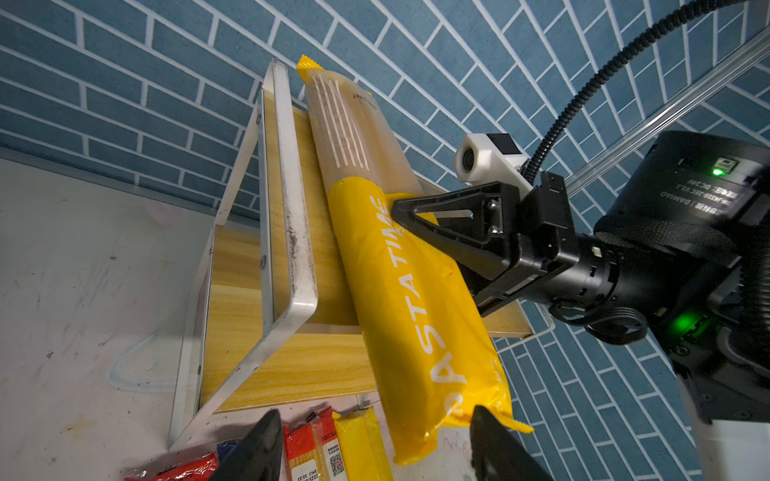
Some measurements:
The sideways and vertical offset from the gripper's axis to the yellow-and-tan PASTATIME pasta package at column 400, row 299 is 11 millimeters right and 14 millimeters up.
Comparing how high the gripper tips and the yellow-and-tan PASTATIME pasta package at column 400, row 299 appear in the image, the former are lower.
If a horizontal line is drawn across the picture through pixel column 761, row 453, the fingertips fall above it.
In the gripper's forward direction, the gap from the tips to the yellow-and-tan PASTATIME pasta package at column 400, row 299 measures 42 millimeters.
